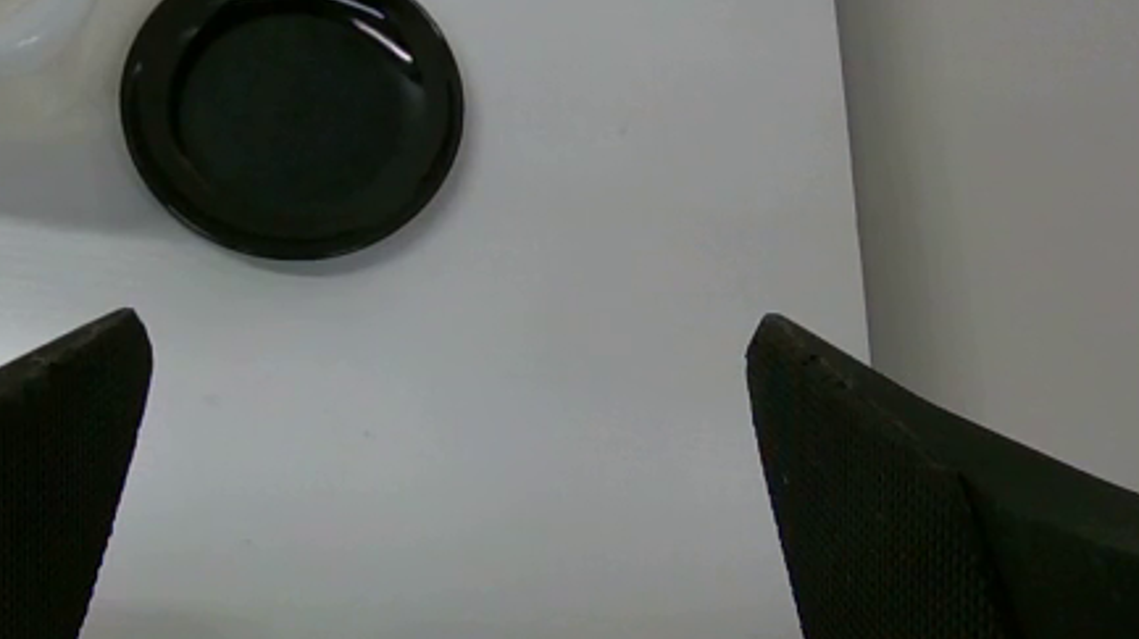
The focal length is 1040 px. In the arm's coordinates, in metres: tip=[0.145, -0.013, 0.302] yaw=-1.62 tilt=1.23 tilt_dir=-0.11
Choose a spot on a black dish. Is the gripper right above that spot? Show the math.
Black dish: at (290, 101)
Where the gripper would land: (351, 491)
Error right in the picture ~ -0.036 m
Error up in the picture ~ 0.166 m
Picture right, in the arm's axes = (cos(yaw), sin(yaw)) = (cos(-1.62), sin(-1.62)) = (-0.049, -0.999)
Picture up, in the arm's axes = (-sin(yaw), cos(yaw)) = (0.999, -0.049)
Move = error right * picture right + error up * picture up = -0.036 * (-0.049, -0.999) + 0.166 * (0.999, -0.049) = (0.168, 0.028) m
Target = tip + move = (0.145, -0.013) + (0.168, 0.028) = (0.313, 0.015) m
Distance to move = sqrt(0.168**2 + 0.028**2) = 0.170 m
Lined up (within 0.02 m)? 0.170 >= 0.02, so no
